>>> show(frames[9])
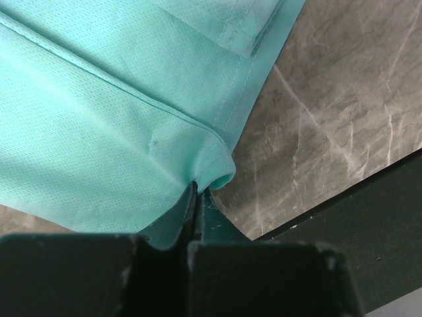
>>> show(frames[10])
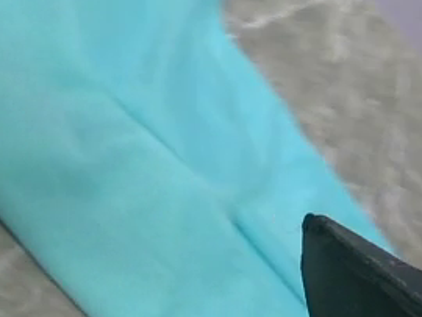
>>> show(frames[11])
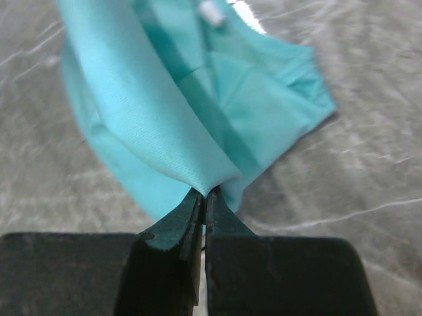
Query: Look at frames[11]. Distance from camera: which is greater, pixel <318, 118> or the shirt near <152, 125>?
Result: pixel <318, 118>
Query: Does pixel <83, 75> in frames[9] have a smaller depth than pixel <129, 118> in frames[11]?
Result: yep
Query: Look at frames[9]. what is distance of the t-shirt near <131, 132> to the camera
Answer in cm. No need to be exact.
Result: 13
